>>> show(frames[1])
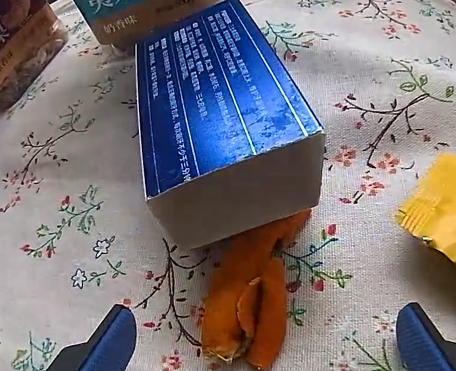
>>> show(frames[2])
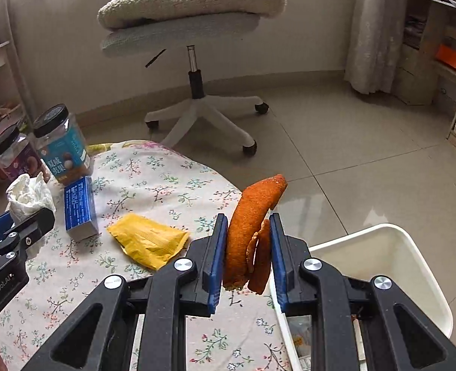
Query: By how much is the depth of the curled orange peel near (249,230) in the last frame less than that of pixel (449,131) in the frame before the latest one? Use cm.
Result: 4.2 cm
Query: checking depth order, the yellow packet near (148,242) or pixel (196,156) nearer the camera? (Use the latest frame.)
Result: The yellow packet near (148,242)
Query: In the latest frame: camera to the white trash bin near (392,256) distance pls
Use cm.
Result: 28.9 cm
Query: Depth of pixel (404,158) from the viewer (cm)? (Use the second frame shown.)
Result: 74.5 cm
